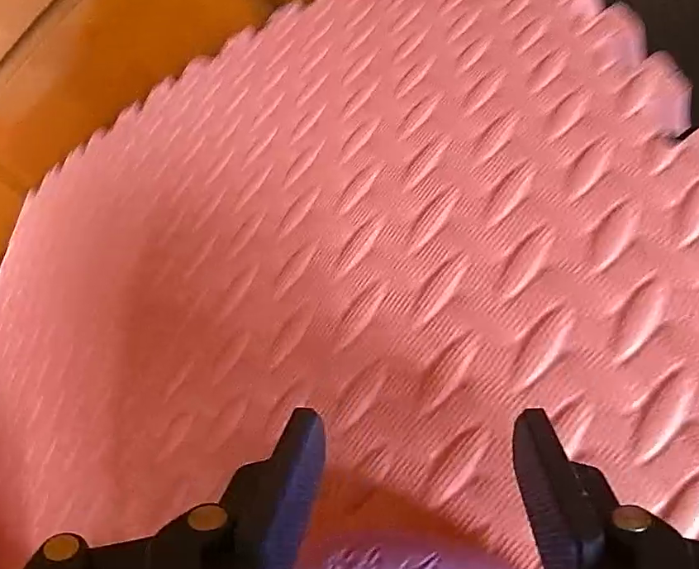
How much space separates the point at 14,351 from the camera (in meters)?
0.34

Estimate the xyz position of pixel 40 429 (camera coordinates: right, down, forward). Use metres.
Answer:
(-0.203, 0.091, 0.276)

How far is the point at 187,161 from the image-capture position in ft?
1.03

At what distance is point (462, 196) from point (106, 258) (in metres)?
0.24

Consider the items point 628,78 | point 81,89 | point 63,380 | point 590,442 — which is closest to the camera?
point 590,442

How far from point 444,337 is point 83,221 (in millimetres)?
322

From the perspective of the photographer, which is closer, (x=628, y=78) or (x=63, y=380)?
(x=628, y=78)

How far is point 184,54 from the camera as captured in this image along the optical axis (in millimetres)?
398

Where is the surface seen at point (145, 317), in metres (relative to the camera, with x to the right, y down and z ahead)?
(-0.111, 0.017, 0.261)

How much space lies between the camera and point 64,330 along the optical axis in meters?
0.31

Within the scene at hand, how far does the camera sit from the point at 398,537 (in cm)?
12.1

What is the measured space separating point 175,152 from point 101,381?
0.528ft

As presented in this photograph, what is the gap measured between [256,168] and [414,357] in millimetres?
151

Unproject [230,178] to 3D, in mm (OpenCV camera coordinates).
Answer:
(-68, -59, 278)

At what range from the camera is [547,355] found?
14.7 centimetres

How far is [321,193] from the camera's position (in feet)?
0.76

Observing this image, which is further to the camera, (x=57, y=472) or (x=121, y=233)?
(x=121, y=233)

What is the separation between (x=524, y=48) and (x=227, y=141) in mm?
180

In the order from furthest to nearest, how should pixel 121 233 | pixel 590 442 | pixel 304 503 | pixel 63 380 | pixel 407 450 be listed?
pixel 121 233
pixel 63 380
pixel 407 450
pixel 590 442
pixel 304 503

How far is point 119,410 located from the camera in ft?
0.79

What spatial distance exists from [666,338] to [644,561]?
0.293 ft

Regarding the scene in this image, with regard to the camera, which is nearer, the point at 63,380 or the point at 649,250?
the point at 649,250

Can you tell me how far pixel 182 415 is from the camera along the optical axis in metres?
0.21
